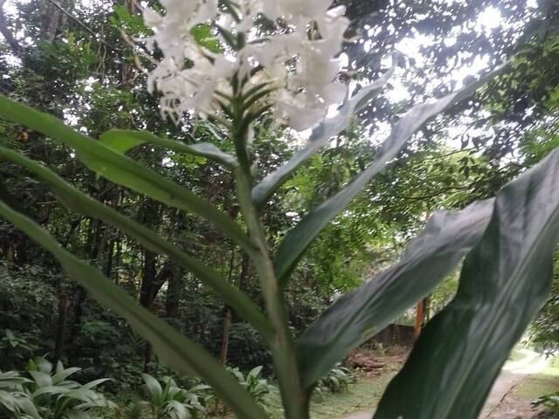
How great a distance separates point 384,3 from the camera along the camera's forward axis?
82.7 inches

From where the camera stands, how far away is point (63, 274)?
367cm

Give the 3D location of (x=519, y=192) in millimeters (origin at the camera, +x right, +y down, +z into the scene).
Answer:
(205, -15, 427)

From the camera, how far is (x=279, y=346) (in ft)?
1.20

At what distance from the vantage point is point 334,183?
7.29 feet

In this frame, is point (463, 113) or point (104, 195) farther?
point (104, 195)

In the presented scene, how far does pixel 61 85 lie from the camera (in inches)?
136

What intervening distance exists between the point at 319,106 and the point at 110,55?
12.8ft

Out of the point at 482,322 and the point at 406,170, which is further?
the point at 406,170

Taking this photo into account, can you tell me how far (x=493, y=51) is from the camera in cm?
205

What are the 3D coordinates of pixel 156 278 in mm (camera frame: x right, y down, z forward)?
(-1067, 596, 4340)

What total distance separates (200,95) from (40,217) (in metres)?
3.75

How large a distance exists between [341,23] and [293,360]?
25 cm

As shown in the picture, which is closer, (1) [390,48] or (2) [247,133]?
(2) [247,133]

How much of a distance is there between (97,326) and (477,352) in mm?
3896

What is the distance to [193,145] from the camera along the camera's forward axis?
0.44m

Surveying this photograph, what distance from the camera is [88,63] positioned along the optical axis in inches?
133

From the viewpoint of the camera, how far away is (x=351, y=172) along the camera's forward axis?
233 centimetres

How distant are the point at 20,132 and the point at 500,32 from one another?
8.76ft

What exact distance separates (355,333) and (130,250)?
4.44 meters

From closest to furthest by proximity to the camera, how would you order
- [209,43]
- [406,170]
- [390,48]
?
[209,43] → [390,48] → [406,170]

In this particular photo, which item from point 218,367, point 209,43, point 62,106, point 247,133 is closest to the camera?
point 218,367

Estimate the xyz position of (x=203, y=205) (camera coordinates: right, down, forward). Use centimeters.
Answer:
(-6, 0, 38)
